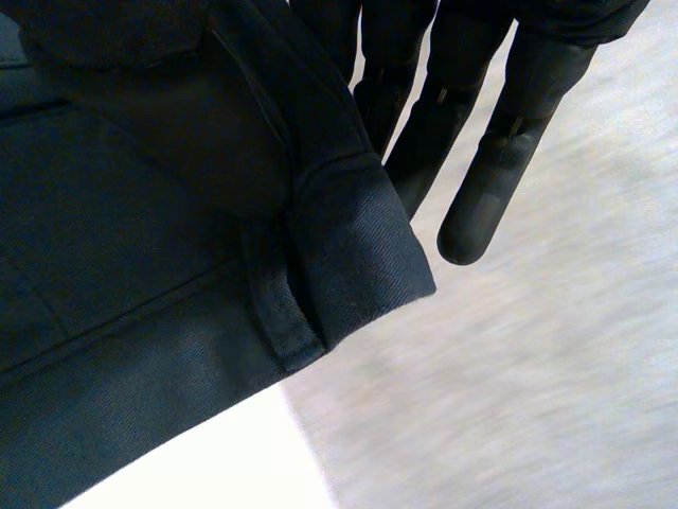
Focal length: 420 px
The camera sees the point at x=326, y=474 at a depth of 61.8 cm.
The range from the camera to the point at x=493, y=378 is 55.7 cm.
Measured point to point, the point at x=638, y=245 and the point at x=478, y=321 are 21.5 cm apart.
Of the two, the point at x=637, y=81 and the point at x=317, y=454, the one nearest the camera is the point at x=637, y=81.
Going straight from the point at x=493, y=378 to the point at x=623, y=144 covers 33.8 cm.
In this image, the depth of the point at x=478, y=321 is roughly 56.0 cm.
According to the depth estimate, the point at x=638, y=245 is 51.1 cm from the camera.
